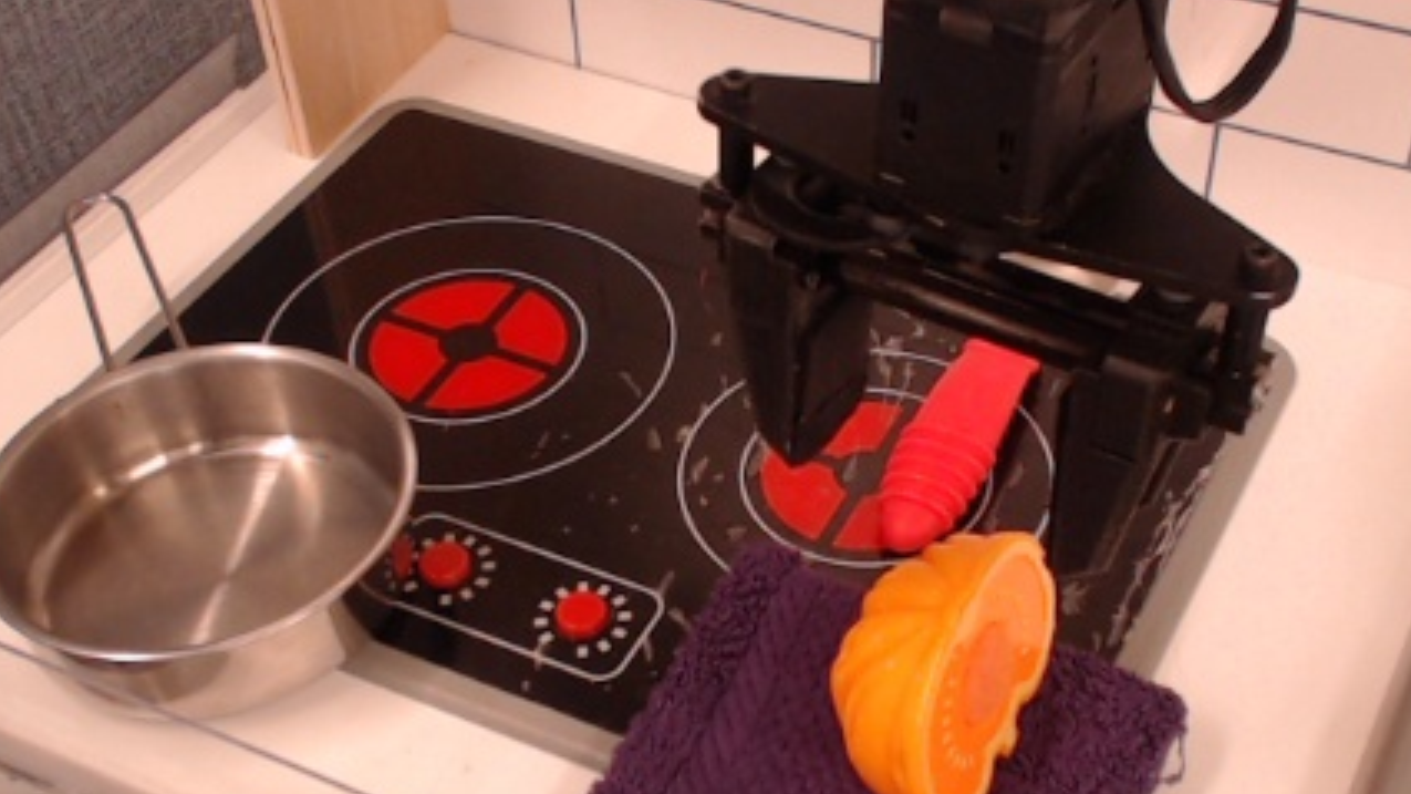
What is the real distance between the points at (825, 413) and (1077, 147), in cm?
7.9
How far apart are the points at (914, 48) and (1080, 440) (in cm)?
6.7
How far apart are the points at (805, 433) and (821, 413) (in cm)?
0.6
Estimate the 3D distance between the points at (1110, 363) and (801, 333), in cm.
5.9
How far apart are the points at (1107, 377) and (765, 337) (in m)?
0.064
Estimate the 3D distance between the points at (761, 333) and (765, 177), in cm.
2.7
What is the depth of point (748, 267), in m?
0.337
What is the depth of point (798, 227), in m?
0.336
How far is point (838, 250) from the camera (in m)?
0.337
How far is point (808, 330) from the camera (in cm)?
34.5
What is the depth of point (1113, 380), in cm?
30.9
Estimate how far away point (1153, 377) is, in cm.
30.6
